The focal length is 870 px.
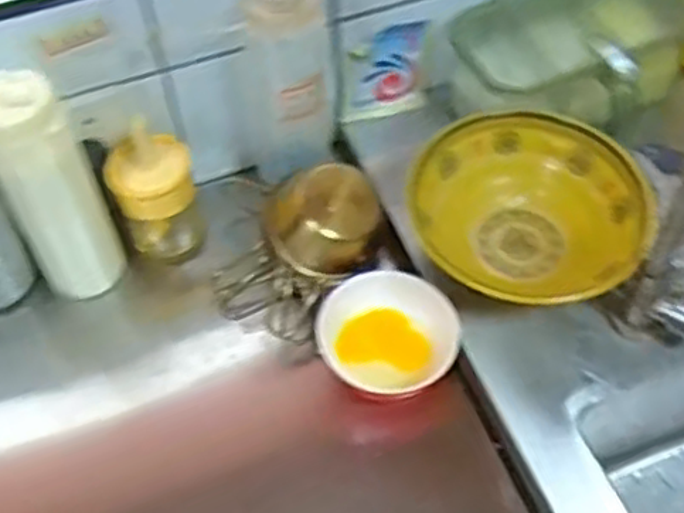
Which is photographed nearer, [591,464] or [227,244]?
[591,464]

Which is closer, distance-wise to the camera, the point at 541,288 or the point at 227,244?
the point at 541,288

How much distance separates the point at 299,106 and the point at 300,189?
0.070 metres

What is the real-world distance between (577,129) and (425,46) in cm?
16.6

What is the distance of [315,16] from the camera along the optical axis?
0.671 m

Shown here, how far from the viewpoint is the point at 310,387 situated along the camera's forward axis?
70.9cm

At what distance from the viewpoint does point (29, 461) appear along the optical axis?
66.6 cm

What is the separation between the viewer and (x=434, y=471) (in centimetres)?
67.0

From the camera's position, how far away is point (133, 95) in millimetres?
734

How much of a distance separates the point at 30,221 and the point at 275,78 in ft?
0.752

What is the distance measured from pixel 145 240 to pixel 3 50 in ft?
0.682

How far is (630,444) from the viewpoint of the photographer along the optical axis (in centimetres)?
80.5

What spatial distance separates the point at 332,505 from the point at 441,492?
8.3cm

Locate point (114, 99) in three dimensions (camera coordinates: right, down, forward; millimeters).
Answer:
(-192, -132, 728)

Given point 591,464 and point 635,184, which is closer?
point 591,464

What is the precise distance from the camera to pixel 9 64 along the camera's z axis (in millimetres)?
649

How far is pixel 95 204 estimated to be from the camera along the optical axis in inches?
28.30

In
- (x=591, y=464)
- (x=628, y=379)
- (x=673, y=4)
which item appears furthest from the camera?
(x=673, y=4)

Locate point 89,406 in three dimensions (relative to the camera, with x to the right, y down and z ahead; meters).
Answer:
(-0.235, 0.139, 0.812)

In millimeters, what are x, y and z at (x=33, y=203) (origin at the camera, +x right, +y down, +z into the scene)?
(-244, -42, 685)

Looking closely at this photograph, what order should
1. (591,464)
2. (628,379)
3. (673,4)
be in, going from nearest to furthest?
(591,464) → (628,379) → (673,4)

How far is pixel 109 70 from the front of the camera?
695 mm

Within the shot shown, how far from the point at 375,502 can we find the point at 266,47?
14.20 inches
